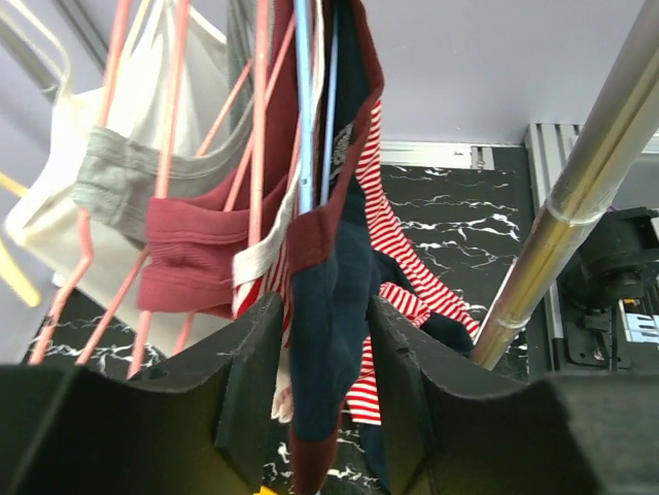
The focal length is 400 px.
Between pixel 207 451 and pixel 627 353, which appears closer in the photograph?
pixel 207 451

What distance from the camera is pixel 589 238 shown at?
442 millimetres

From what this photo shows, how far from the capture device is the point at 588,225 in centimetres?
16.9

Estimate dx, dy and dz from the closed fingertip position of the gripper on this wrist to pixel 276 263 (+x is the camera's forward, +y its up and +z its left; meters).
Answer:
(0.026, 0.014, 0.022)

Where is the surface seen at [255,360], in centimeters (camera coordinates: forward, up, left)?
(10.0, -2.7, 1.9)

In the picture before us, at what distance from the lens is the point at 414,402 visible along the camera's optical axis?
79 millimetres

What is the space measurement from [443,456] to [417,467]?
0.055 ft

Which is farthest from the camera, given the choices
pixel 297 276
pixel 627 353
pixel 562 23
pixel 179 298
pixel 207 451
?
pixel 562 23

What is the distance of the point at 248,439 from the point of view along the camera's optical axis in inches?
3.61

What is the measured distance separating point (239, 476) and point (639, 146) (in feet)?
0.51

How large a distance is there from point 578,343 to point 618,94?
1.529 ft

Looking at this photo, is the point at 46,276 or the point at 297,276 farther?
the point at 46,276

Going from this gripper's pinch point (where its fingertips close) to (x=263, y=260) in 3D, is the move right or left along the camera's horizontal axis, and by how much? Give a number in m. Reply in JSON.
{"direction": "left", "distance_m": 0.026}

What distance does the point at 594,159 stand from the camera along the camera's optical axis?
140 mm

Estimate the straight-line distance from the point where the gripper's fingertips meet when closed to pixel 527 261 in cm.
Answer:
12.2

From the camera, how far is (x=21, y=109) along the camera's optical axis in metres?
0.56

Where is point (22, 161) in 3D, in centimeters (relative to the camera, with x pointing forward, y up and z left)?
(57.0, 12.9, 44.4)

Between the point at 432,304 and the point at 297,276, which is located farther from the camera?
the point at 432,304

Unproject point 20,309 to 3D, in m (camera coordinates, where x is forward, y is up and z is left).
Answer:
(0.584, -0.086, 0.457)

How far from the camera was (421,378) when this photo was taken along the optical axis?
75 millimetres

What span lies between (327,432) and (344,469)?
377mm

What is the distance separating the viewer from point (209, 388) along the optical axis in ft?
0.21

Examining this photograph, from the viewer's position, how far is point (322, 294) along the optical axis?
14.1 cm

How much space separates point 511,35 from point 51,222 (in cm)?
61.7

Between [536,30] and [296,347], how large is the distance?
24.37 inches

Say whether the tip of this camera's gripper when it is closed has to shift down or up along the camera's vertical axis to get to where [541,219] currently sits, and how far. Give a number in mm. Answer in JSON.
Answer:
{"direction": "up", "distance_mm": 34}

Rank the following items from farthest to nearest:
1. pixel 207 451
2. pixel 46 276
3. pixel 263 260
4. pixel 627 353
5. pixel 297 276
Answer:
pixel 46 276
pixel 627 353
pixel 263 260
pixel 297 276
pixel 207 451
